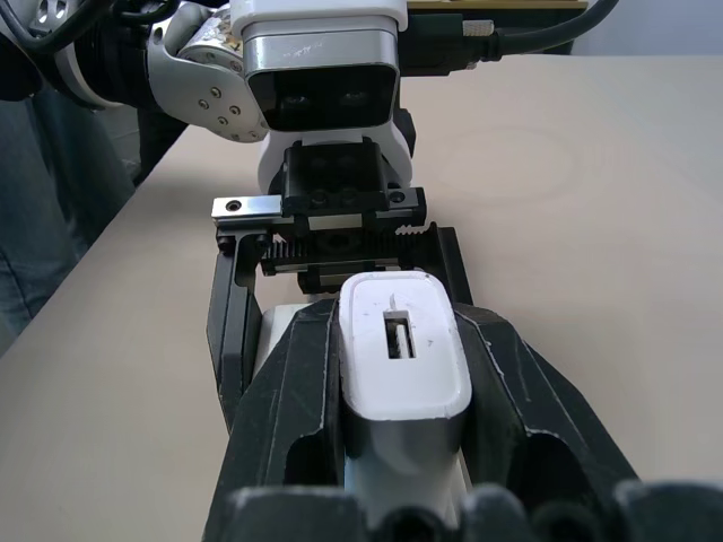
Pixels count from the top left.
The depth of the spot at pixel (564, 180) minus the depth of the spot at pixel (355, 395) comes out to 230 mm.
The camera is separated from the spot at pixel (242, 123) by 229 mm.
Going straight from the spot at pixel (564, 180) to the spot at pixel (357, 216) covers 216 mm.
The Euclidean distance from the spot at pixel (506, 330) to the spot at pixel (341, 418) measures 32 mm.
